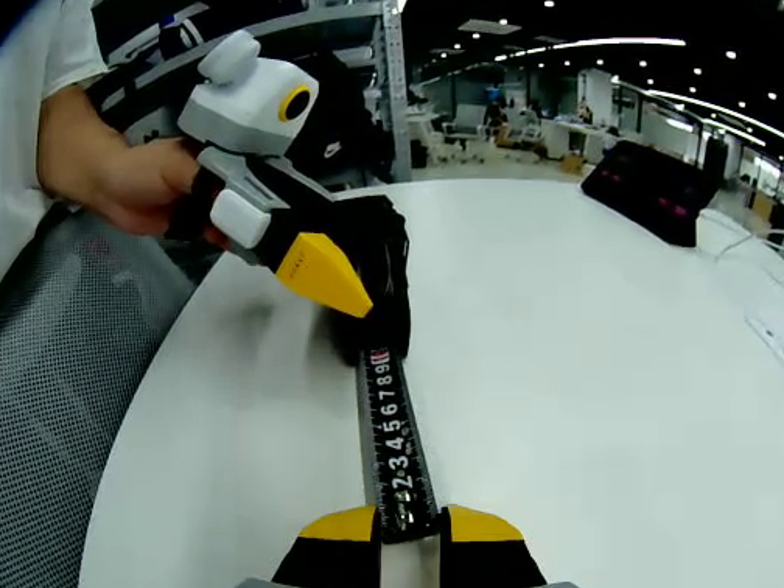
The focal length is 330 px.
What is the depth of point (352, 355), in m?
0.20
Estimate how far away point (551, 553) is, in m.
0.11
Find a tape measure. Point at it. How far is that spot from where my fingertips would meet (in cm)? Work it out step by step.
Where the fingertips would meet: at (422, 491), depth ≈ 12.5 cm
Tape measure: at (392, 444), depth ≈ 13.3 cm
Forward = object depth - fingertip depth = 13.3 - 12.5 = 0.8 cm
Right of the fingertips ≈ -1.2 cm
Down from the fingertips ≈ -1.9 cm
Straight-line distance = sqrt(forward^2 + right^2 + down^2) = sqrt(0.8^2 + (-1.2)^2 + (-1.9)^2) = 2.4 cm
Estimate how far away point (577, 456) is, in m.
0.14
